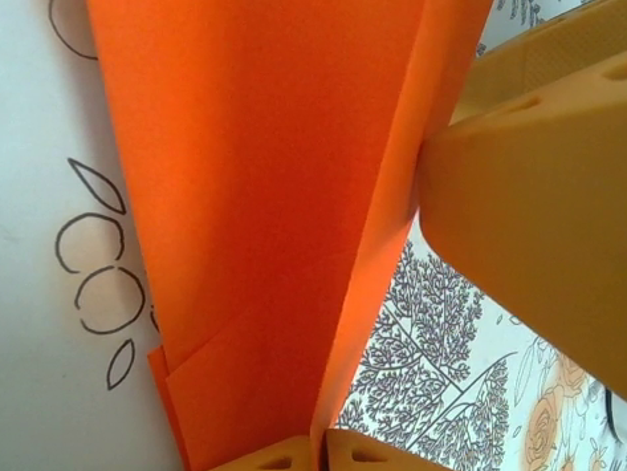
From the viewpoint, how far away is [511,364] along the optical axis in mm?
158

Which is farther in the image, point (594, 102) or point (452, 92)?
point (452, 92)

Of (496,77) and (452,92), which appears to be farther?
(496,77)

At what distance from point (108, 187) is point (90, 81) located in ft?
0.044

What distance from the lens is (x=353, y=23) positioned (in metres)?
0.077

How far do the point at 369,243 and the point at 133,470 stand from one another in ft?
0.157

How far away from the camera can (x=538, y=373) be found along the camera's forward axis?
0.174m

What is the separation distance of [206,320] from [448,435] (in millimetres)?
85

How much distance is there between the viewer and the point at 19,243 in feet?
0.202

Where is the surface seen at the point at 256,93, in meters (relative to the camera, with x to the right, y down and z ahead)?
(-0.008, -0.020, 0.076)

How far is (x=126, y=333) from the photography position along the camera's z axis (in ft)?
0.234

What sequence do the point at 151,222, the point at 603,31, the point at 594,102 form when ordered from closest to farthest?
the point at 594,102 → the point at 151,222 → the point at 603,31

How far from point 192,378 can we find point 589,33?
0.340 ft

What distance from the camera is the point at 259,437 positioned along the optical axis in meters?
0.084

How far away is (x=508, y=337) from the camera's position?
15.6 cm

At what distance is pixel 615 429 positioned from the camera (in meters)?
0.234

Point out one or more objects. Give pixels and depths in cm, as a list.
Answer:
- orange paper [264, 145]: 7.8 cm

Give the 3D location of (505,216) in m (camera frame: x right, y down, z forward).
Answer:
(0.024, -0.002, 0.065)
